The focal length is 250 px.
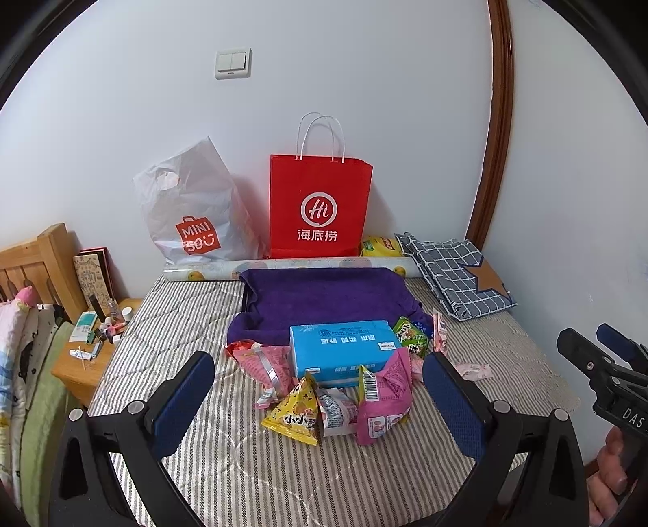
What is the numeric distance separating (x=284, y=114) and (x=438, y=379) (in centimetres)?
62.7

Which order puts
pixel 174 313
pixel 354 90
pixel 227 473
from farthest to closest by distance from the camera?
pixel 354 90 > pixel 174 313 > pixel 227 473

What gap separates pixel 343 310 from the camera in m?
0.484

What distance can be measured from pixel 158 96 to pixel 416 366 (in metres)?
0.819

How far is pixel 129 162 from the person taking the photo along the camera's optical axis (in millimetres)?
496

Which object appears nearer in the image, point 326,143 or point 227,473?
point 227,473

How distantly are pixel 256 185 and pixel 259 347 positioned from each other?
443 millimetres

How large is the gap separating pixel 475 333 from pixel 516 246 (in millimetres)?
372

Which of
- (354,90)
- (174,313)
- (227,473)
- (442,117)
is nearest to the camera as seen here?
(227,473)

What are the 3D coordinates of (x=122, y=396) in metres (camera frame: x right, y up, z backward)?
(-0.297, -0.189, -0.238)

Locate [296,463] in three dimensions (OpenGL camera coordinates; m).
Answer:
(-0.030, -0.226, -0.216)

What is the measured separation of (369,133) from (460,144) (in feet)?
1.007

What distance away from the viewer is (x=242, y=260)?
549mm

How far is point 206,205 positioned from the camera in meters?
0.470

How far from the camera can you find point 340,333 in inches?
13.51

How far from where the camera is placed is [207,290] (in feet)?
1.668

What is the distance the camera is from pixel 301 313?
0.465 metres

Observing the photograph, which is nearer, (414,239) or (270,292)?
(270,292)

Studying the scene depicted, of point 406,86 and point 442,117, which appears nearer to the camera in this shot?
point 406,86

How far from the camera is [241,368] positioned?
1.099 ft

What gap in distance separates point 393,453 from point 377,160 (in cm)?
65.5

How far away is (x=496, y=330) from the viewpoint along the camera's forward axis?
0.456 meters

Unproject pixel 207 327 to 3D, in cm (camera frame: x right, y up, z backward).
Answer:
(-21.2, -11.3, -40.7)
